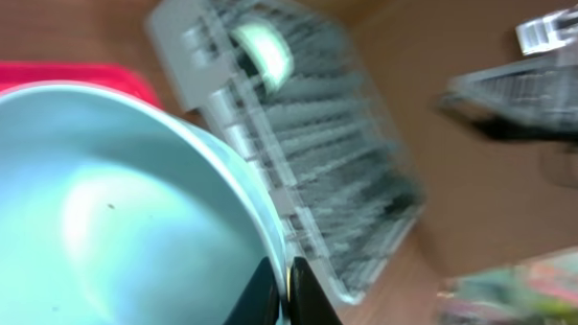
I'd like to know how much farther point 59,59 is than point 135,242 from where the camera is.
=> 206mm
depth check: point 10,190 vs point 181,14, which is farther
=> Point 181,14
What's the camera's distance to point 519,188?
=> 725mm
